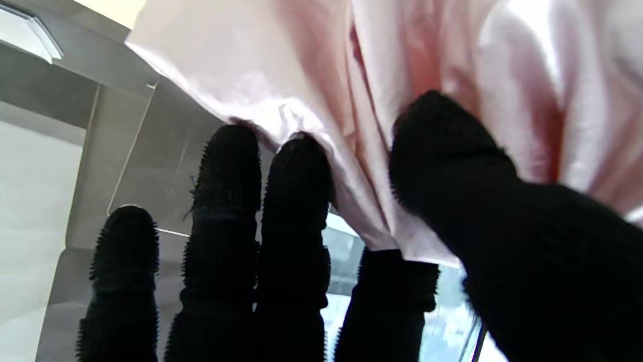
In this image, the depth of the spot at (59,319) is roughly 37 cm.
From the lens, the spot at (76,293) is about 38 cm away.
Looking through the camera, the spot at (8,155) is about 33 cm away.
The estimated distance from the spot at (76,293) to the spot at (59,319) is 4 cm.
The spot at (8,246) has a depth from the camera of 34 cm.
